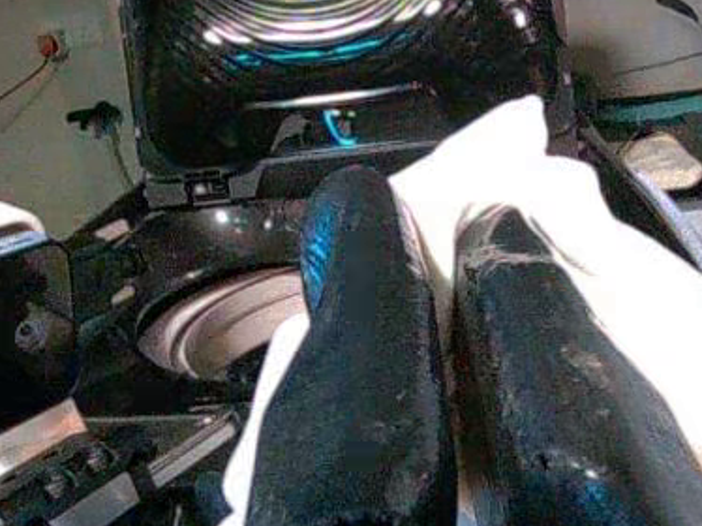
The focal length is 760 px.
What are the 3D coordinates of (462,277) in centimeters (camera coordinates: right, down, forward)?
(1.2, 0.1, 7.9)

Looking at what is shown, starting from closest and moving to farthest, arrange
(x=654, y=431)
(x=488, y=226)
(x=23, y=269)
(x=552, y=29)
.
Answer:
(x=654, y=431), (x=488, y=226), (x=23, y=269), (x=552, y=29)

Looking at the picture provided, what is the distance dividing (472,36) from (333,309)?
0.691m

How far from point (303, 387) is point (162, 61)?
75.7 centimetres

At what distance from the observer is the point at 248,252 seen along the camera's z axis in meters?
0.767

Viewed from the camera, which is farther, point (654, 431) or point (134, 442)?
point (134, 442)

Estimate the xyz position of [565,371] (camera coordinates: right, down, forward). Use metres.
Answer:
(0.018, 0.009, 0.063)

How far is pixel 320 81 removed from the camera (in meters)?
0.754

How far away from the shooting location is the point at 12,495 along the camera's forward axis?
0.532ft

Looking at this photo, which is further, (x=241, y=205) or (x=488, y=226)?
(x=241, y=205)

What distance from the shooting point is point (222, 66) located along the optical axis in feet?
2.486

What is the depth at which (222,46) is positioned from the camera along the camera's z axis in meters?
0.753

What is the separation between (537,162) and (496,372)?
0.051 meters

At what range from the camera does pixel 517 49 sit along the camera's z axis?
0.714 meters

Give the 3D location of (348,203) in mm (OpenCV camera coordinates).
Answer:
(0, -7, 86)

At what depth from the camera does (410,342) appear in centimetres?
6.6

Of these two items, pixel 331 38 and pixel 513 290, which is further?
pixel 331 38

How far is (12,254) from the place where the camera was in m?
0.162

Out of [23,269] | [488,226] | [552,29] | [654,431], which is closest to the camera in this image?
[654,431]

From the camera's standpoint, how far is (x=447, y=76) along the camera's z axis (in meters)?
0.731

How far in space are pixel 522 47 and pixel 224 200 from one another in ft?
1.135

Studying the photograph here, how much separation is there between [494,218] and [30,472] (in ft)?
0.418

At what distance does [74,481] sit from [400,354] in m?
0.128
